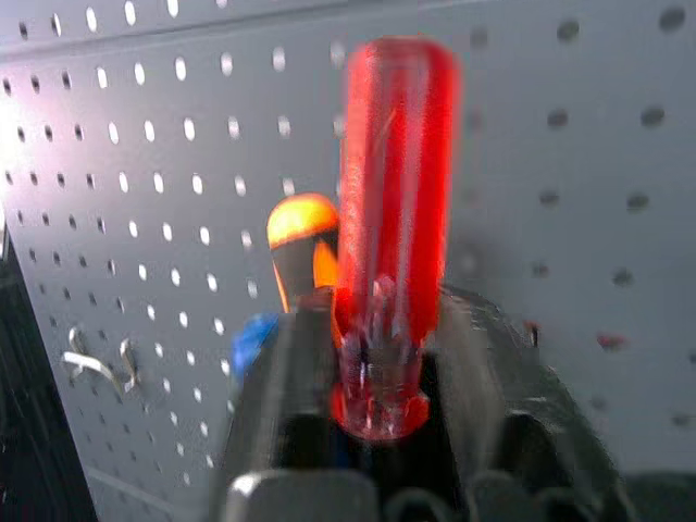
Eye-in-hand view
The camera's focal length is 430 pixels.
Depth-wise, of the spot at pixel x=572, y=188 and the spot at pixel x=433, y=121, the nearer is the spot at pixel x=433, y=121.
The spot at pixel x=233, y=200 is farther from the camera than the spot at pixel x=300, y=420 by 13.4 cm.
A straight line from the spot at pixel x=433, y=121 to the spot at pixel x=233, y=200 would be 13.5 cm long.
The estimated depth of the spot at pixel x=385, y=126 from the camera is 8.1 cm.
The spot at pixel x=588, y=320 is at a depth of 15.7 cm.
